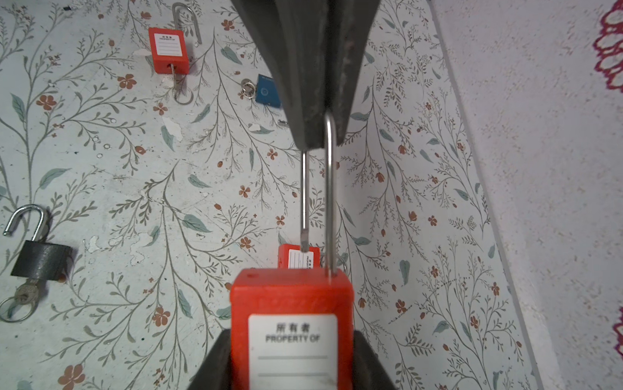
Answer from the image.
Q: whats closer to the camera the point at <308, 329> or the point at <272, 266>
A: point at <308, 329>
Q: Does the point at <321, 345> sit beyond the 6 inches mark from the camera? True or false?
A: false
Q: Relative to the point at <45, 314>, how far back does the point at <536, 324> sit (inches)?
A: 10.1
Q: Guess how far the point at <15, 206> is from the lens. [inches]
A: 8.2
Q: In three-dimensional space, how far apart are the point at <45, 314> and the point at <536, 324> (inches)?
A: 26.0
